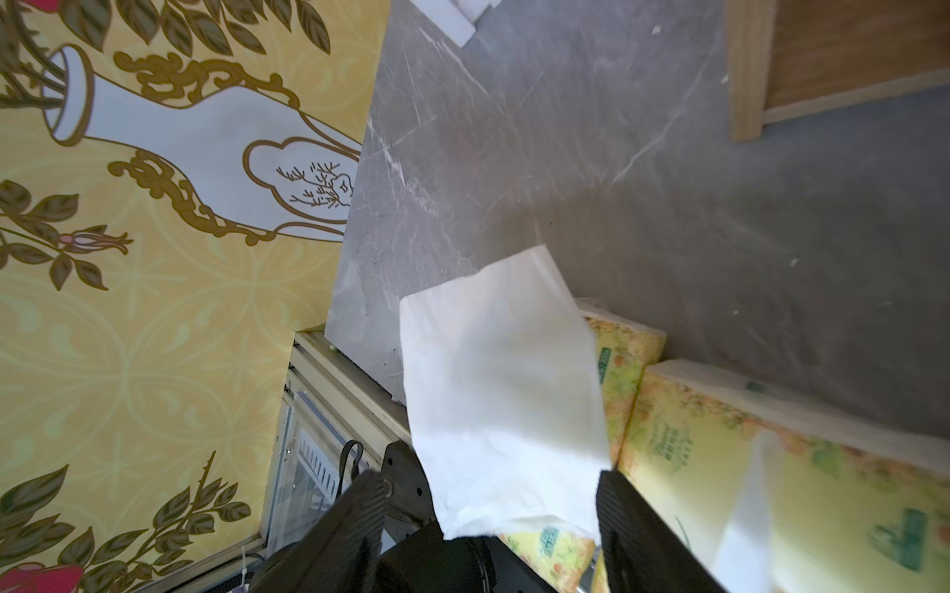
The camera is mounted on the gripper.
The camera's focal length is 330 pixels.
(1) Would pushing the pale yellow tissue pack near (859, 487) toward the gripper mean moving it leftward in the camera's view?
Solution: yes
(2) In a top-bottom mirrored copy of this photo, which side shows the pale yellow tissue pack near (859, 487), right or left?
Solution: right
